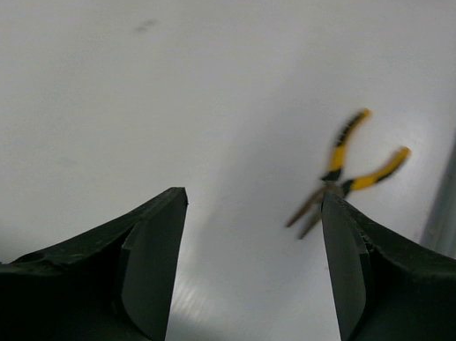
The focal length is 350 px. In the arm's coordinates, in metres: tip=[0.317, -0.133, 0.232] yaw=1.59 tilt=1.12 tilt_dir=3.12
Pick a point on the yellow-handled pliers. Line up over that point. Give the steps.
Yellow-handled pliers: at (356, 184)
Where the gripper would land: (242, 225)
Offset right in the image ≈ 0.128 m
Offset up in the image ≈ 0.049 m
Image right, in the arm's axes = (cos(yaw), sin(yaw)) = (cos(1.59), sin(1.59)) = (-0.019, 1.000)
Image up, in the arm's axes = (-sin(yaw), cos(yaw)) = (-1.000, -0.019)
Move = offset right × image right + offset up × image up = 0.128 × (-0.019, 1.000) + 0.049 × (-1.000, -0.019) = (-0.051, 0.127) m
Target = tip + move = (0.317, -0.133) + (-0.051, 0.127) = (0.266, -0.006) m
Length of the move = √((-0.051)² + 0.127²) = 0.137 m
Lined up before moving (within 0.02 m)? 0.137 ≥ 0.02, so no
